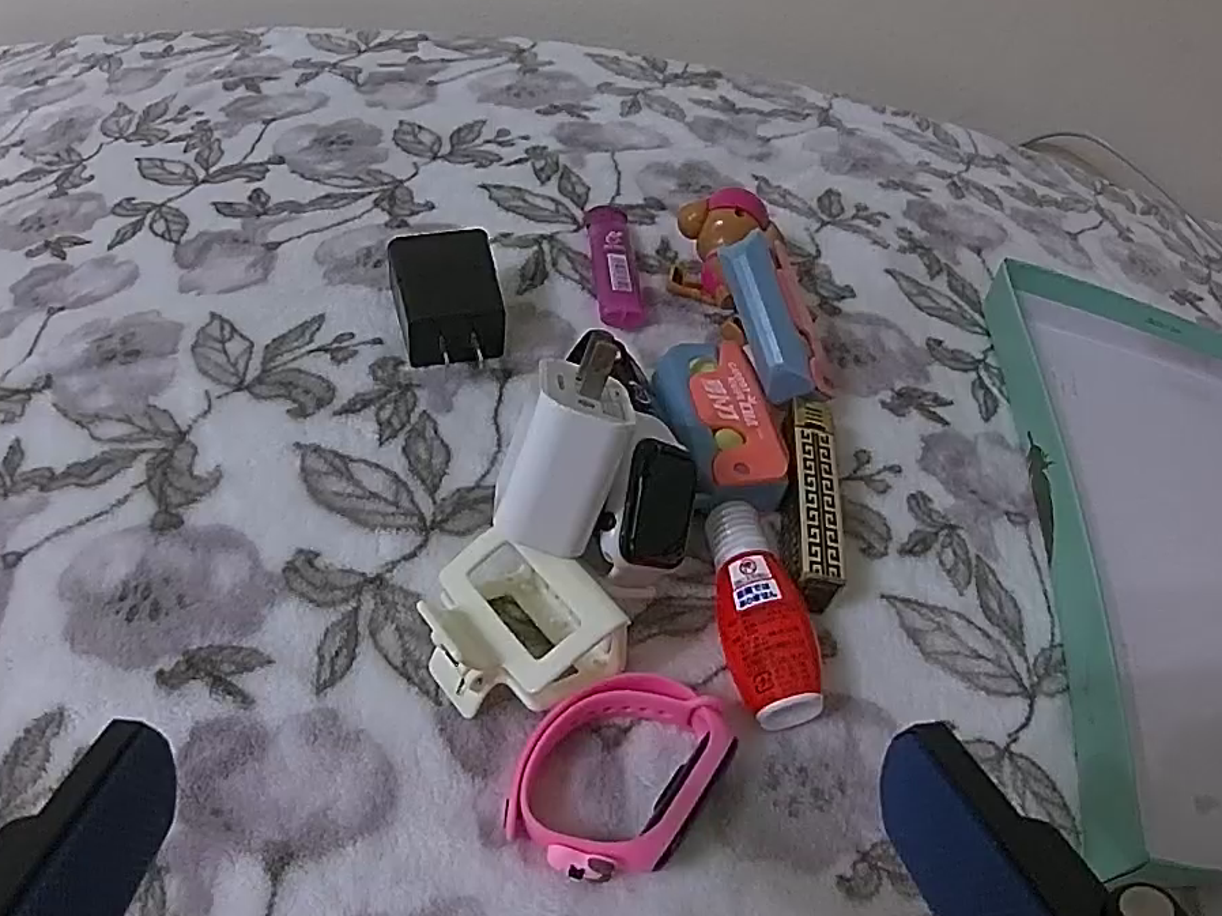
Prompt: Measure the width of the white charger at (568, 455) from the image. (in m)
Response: 0.028 m

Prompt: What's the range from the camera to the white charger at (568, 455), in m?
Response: 0.219 m

